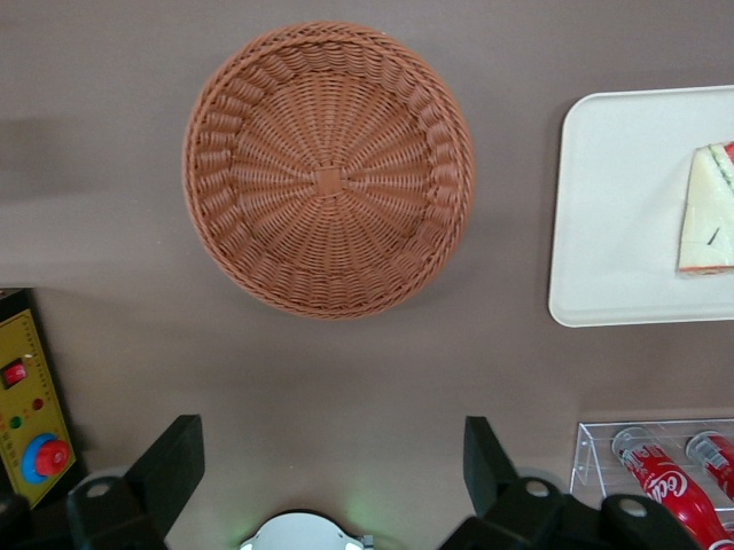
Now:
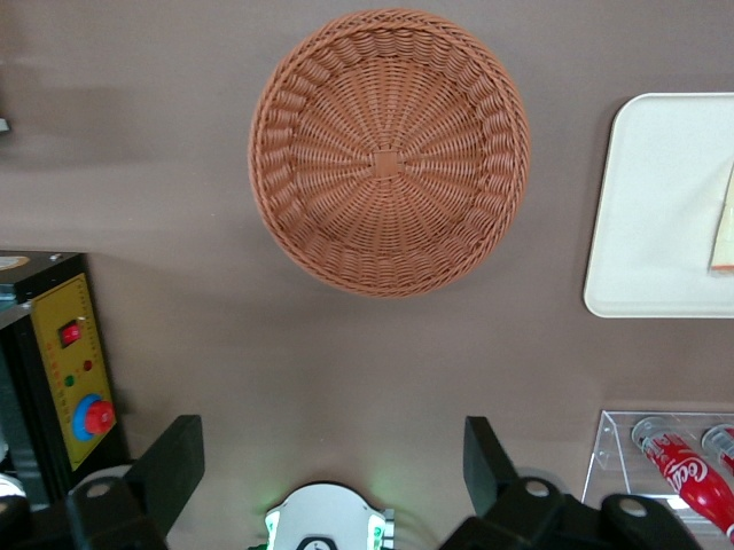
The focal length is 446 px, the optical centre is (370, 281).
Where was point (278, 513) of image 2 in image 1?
[250, 546]
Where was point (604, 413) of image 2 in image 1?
[581, 425]
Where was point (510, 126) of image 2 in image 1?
[451, 136]
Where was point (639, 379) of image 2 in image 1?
[615, 389]
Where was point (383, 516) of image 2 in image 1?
[361, 543]
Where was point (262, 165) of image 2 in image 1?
[198, 190]
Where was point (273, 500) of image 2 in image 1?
[246, 531]
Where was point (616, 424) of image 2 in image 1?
[593, 437]
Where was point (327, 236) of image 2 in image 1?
[276, 259]
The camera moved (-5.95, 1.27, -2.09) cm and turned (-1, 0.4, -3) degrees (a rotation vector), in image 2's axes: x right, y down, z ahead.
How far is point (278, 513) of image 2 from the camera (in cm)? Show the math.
Same point in image 1: (250, 546)
Lens distortion: small
Without the rotation = (250, 546) rotated by (1, -0.4, 3) degrees = (234, 529)
Disparity in x = 234 - 278 = -44 px
Pixels from centre = 234 - 370 = -136 px
Depth = (focal length * move right - pixels from centre * move ahead) / disparity = (446 * (-5.95) - (-136) * (-2.09)) / (-44) = (-2653.7 - 284.24) / (-44) = -2937.94 / (-44) = 66.8 cm
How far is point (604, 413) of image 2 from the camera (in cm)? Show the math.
Same point in image 1: (581, 425)
Lens distortion: small
Without the rotation = (581, 425) rotated by (1, -0.4, 3) degrees = (568, 427)
Disparity in x = 568 - 604 = -36 px
Pixels from centre = 568 - 370 = 198 px
Depth = (focal length * move right - pixels from centre * move ahead) / disparity = (446 * (-5.95) - 198 * (-2.09)) / (-36) = (-2653.7 - (-413.82)) / (-36) = -2239.88 / (-36) = 62.2 cm
